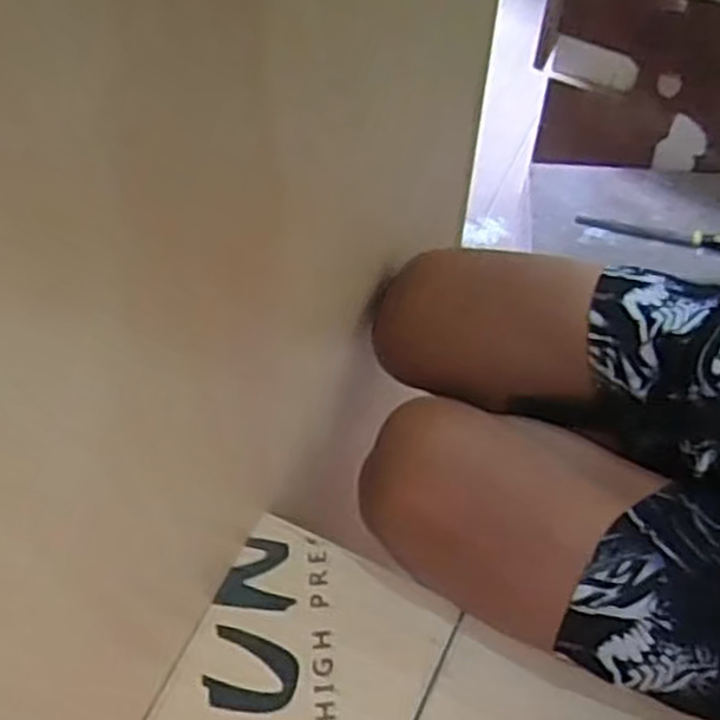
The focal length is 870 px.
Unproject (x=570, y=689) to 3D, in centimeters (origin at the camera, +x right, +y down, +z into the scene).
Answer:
(13.1, 20.6, 53.7)

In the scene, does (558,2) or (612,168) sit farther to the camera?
(612,168)

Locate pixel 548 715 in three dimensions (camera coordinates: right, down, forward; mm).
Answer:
(115, 217, 527)

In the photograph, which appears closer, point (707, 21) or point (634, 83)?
point (707, 21)

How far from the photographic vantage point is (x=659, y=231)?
4.613 feet

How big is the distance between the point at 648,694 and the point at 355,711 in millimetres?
180

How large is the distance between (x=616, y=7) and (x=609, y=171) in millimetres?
289

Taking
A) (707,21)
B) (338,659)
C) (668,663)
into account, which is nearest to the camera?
(668,663)

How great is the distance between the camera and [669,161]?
4.932 ft

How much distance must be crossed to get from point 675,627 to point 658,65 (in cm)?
112.5

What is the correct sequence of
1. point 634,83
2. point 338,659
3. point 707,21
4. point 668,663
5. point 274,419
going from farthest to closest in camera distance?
1. point 634,83
2. point 707,21
3. point 274,419
4. point 338,659
5. point 668,663

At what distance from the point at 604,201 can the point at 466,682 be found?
1072 millimetres

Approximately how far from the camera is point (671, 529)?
0.518 meters

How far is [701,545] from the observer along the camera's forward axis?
0.511 metres

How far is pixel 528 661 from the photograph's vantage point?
21.56 inches

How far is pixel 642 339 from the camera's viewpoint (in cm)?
55.3

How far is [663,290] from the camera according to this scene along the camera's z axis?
0.576m

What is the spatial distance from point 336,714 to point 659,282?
0.350m

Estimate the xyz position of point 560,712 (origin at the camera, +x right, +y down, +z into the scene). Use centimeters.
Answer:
(12.3, 21.6, 52.8)

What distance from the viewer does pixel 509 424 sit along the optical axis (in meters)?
0.577

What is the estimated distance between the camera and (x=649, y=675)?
503 mm

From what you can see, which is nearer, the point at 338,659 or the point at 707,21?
the point at 338,659

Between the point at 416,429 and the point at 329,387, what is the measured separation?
0.118m
